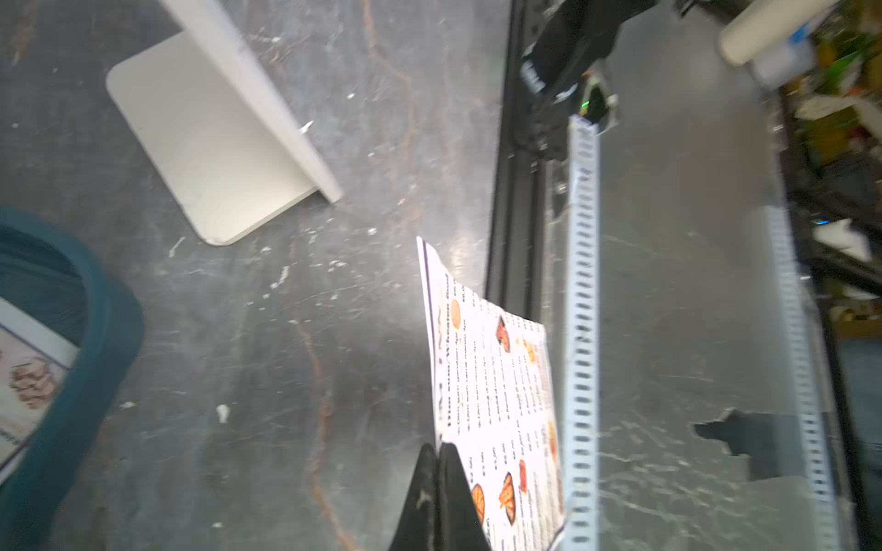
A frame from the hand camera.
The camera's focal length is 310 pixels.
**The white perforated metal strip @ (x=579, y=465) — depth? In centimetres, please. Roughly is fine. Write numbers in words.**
twenty-eight centimetres

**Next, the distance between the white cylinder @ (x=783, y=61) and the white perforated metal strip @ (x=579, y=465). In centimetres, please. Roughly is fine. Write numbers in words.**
seventy centimetres

